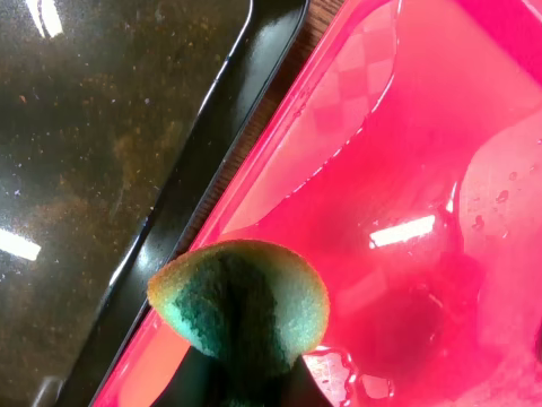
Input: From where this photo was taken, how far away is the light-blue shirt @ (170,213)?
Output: The camera can't see the light-blue shirt from here.
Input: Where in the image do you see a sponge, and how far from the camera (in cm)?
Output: (239,300), 7.4cm
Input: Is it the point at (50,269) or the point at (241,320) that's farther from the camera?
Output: the point at (50,269)
